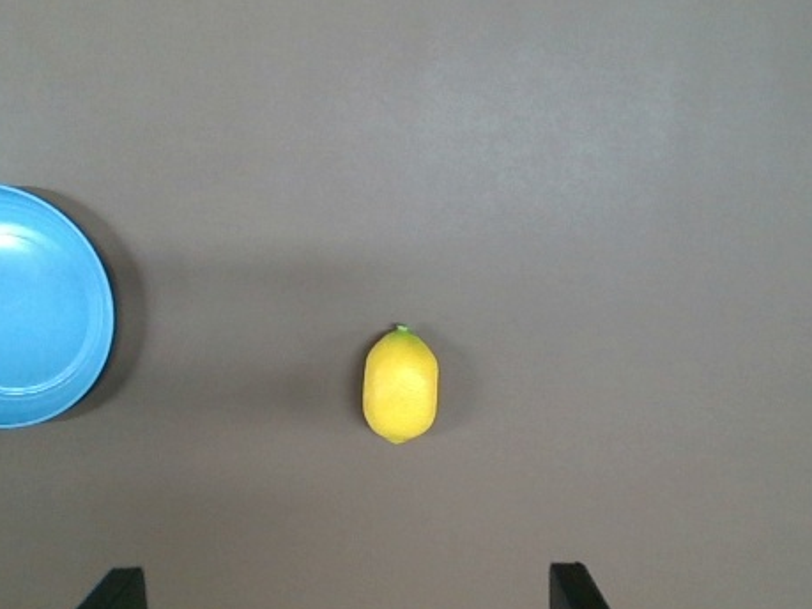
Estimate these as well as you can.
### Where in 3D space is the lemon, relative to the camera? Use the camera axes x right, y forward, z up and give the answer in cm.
(0.4, 50.4, -3.4)

